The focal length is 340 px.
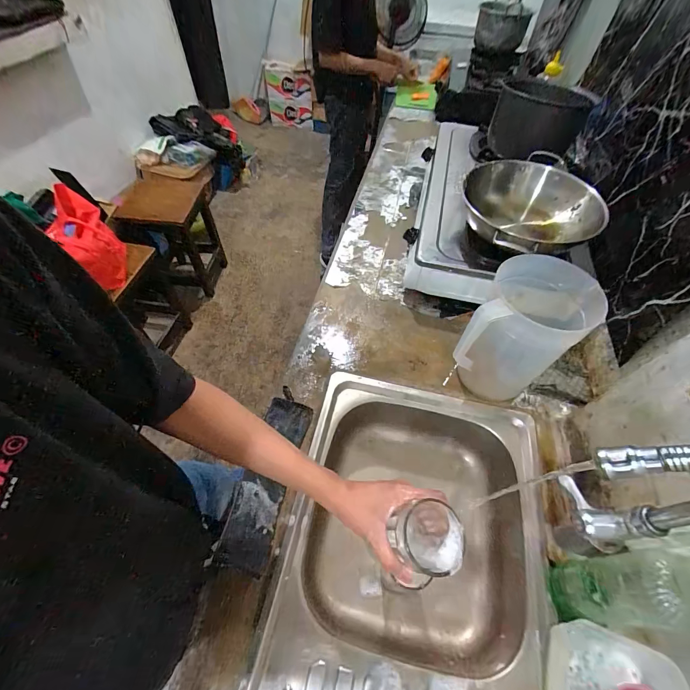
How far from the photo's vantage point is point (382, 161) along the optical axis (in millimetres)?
1224

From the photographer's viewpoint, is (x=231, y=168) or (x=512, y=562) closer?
(x=512, y=562)

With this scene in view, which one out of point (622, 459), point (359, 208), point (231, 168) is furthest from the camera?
point (231, 168)

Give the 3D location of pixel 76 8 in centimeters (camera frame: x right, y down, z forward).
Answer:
(-127.5, -160.1, 158.7)

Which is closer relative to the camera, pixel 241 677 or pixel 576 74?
pixel 241 677

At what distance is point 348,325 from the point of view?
2.525 ft

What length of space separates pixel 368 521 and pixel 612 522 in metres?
0.258

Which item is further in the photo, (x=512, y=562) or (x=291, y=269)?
(x=291, y=269)

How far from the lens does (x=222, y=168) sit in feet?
7.989

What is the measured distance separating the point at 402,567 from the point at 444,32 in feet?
8.272

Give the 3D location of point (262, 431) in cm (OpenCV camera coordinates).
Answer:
(-10.1, 10.4, 40.9)

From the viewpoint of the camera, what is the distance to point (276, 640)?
448mm

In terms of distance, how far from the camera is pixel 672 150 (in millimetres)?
609

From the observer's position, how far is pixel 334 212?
2.065m

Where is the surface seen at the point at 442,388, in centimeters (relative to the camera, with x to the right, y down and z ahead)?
(19.3, 8.5, 66.9)

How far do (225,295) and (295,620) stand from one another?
5.653 feet

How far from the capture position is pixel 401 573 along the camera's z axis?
1.160 feet

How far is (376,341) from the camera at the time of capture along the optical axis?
29.34 inches

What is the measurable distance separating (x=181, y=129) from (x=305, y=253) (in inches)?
47.03

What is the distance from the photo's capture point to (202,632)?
0.449 m

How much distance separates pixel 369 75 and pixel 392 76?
177mm

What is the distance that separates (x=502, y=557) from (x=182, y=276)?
6.338 feet

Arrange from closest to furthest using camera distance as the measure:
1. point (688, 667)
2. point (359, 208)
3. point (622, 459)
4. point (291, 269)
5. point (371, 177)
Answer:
1. point (622, 459)
2. point (688, 667)
3. point (359, 208)
4. point (371, 177)
5. point (291, 269)
